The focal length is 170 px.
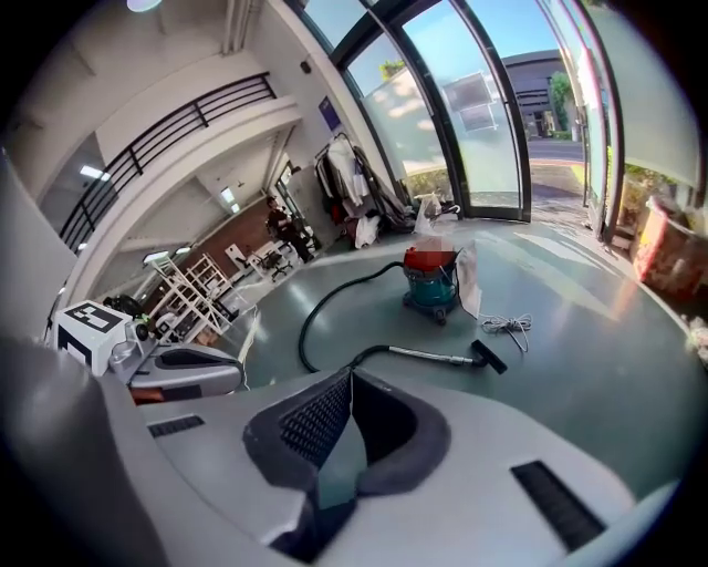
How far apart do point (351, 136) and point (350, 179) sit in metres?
0.60

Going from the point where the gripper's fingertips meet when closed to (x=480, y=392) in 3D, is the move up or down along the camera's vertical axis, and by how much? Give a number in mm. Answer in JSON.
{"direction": "down", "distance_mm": 431}

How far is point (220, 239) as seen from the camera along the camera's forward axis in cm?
572.2

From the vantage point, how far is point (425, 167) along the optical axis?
1.76m

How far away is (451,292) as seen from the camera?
955 millimetres

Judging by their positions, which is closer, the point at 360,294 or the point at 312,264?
the point at 360,294

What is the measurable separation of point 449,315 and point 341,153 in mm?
2167

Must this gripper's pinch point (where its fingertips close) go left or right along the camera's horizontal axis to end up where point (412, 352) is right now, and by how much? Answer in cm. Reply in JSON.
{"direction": "right", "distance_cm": 35.6}

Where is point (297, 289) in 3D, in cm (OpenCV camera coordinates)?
(-78.7, 2.1, 231.9)

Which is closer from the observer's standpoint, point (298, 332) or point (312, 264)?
point (298, 332)

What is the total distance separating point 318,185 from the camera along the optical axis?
281.7 cm

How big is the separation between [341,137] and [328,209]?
1.22 metres

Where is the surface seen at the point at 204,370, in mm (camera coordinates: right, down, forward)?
(-131, 73, 110)

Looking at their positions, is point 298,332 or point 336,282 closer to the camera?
point 298,332

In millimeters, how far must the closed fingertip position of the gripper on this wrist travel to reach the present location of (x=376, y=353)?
1002

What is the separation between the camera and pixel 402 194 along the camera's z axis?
2290mm

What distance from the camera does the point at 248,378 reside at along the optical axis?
1338mm

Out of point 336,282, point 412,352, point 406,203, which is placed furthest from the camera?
point 406,203

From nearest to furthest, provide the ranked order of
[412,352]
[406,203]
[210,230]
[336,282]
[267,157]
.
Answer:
[412,352] → [336,282] → [406,203] → [267,157] → [210,230]

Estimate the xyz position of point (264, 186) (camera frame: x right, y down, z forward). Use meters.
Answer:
(-3.571, -4.160, 5.785)

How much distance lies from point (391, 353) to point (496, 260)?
1122mm

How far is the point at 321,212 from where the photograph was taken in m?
3.13

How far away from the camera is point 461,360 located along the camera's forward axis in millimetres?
733

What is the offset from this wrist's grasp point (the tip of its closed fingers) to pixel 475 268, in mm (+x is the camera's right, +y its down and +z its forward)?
(734, -169, 750)

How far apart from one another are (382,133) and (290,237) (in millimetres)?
2587

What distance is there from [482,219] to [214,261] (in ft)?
27.61

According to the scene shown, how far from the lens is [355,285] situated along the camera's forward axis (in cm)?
174.2
